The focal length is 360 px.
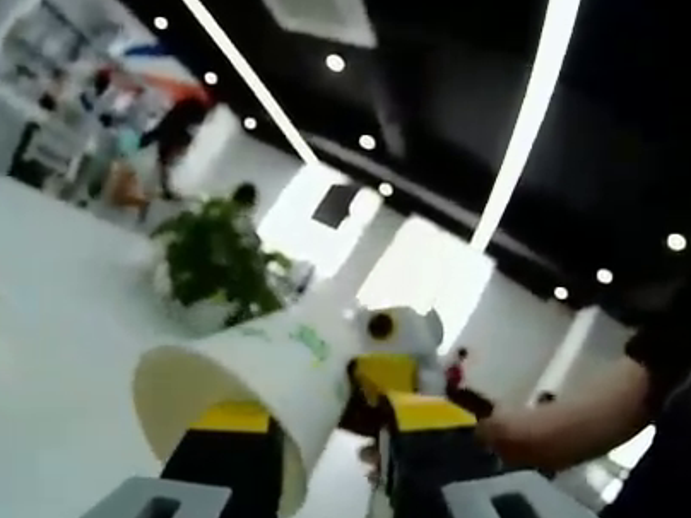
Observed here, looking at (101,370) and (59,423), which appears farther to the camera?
(101,370)

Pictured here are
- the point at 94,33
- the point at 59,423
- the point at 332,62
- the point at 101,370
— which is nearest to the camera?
the point at 59,423

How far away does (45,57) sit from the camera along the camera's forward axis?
9.194 feet

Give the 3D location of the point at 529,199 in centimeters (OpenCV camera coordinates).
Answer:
(210.0, -65.2, 373.3)

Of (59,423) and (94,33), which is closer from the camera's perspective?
(59,423)

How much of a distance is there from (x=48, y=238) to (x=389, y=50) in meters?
3.043

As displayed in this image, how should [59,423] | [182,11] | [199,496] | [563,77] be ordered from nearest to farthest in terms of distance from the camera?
[199,496] → [59,423] → [563,77] → [182,11]

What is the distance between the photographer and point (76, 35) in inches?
119.62

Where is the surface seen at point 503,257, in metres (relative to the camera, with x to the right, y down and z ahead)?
(2.552, -0.006, 5.489)

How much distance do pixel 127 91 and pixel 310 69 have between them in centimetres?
277.7

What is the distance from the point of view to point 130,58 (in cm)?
399.1

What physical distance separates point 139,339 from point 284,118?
497.8 cm

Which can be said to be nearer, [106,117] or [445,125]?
[445,125]

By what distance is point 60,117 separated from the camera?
194.9 centimetres

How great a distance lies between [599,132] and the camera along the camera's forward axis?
2259mm

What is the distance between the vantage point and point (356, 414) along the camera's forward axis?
0.253m

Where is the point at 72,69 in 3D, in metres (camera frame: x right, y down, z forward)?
(-3.357, -2.325, 3.094)

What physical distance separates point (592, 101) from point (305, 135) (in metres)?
4.396

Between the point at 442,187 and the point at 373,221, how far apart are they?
1566mm

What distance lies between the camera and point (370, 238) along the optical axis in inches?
231.15

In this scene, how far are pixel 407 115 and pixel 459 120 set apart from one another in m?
0.638

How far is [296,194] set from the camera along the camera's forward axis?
623.4 centimetres

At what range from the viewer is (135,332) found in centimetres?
60.0
